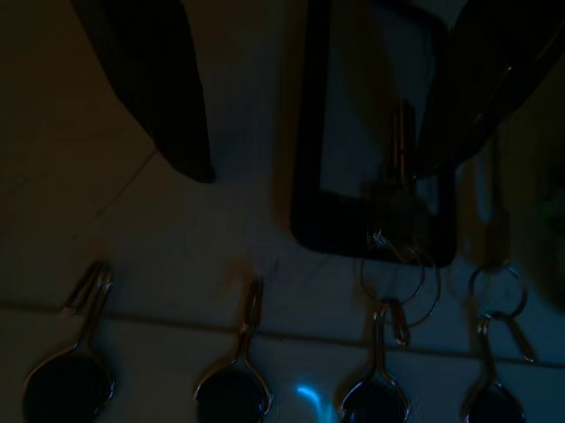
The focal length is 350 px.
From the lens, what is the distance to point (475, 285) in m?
0.12

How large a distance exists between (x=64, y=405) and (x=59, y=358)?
11mm

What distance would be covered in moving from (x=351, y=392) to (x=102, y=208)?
8.9 centimetres

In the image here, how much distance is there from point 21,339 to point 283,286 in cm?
6.6

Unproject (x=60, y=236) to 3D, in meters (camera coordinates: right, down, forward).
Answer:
(-0.058, 0.005, 0.090)

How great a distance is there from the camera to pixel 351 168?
112 millimetres

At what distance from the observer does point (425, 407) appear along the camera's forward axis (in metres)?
0.10

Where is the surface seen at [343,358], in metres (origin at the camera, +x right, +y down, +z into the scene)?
(0.018, 0.043, 0.105)

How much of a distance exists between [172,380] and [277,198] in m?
0.06

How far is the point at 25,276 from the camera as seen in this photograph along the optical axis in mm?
87

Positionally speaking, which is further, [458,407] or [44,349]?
[458,407]

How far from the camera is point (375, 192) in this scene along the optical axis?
0.11 m

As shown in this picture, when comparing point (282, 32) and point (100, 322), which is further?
point (282, 32)

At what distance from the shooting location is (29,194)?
91mm

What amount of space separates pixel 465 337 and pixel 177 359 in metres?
0.09

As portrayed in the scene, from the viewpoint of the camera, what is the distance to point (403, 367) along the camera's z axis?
0.11 meters

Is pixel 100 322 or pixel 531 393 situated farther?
pixel 531 393

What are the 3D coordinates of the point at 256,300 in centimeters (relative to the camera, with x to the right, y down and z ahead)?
(-0.7, 2.3, 9.8)

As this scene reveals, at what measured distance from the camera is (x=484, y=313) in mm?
116

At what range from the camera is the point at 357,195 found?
0.11 m
